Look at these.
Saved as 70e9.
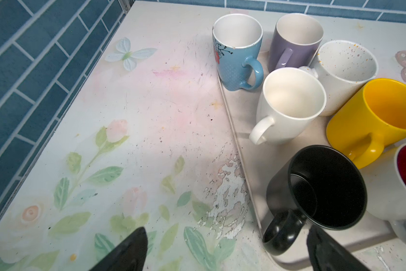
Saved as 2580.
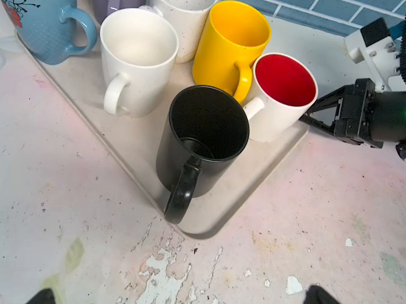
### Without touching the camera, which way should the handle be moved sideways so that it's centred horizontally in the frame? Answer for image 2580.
right

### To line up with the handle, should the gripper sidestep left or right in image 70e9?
right

